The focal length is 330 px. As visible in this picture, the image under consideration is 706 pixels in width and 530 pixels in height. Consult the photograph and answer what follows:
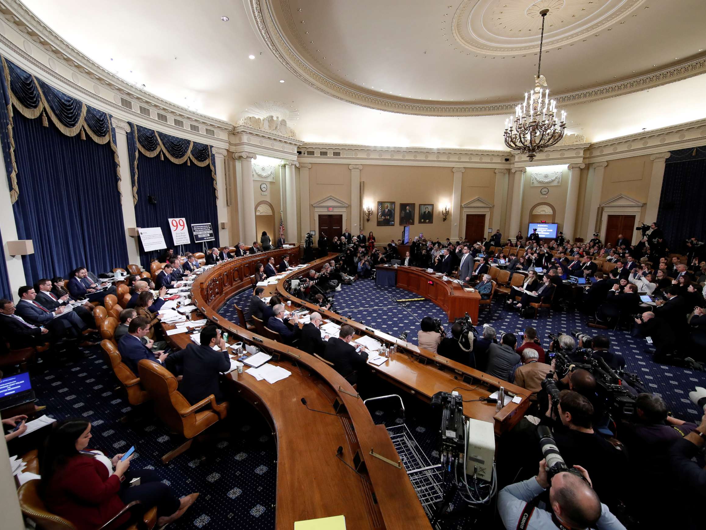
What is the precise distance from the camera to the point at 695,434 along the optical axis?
226 cm

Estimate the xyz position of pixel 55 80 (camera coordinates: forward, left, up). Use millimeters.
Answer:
(6451, 5972, 3692)

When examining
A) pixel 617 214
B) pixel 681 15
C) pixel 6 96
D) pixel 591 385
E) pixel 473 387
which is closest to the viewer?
pixel 591 385

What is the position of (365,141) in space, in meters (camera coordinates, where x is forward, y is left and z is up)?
(15.96, -0.61, 6.02)

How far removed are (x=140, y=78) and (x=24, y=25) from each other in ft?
11.7

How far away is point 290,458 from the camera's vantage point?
87.1 inches

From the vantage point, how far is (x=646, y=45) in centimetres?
885

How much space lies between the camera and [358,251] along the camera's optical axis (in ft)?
44.1

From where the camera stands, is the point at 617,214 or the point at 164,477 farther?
the point at 617,214

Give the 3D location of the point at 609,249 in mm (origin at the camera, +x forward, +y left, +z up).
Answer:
(13532, -10431, 624)

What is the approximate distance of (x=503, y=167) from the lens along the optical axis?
17240mm

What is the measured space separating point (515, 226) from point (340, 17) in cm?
1376

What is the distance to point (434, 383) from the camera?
339 centimetres

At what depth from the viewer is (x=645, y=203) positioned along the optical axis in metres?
13.2

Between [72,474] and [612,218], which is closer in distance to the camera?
[72,474]

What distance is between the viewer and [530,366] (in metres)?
3.44

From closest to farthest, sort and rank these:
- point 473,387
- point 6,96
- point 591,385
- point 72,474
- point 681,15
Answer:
point 72,474 < point 591,385 < point 473,387 < point 6,96 < point 681,15

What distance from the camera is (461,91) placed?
12.2 meters

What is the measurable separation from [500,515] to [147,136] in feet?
36.3

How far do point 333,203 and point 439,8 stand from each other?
9.44 meters

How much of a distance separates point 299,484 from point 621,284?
768 cm

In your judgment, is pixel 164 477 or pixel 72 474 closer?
pixel 72 474

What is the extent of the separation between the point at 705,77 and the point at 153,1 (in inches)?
580
